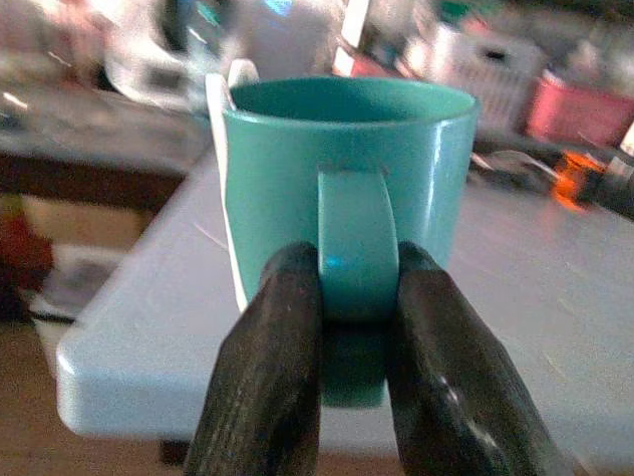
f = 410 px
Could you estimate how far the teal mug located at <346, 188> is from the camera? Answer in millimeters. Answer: ~86 mm
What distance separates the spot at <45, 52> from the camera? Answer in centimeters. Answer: ~107.1 cm
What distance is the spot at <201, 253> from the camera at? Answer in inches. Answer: ~13.1 in
